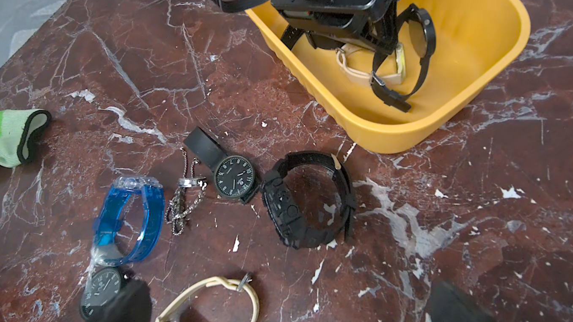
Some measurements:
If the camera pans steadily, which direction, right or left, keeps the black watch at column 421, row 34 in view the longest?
right

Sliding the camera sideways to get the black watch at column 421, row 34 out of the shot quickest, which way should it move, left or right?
left

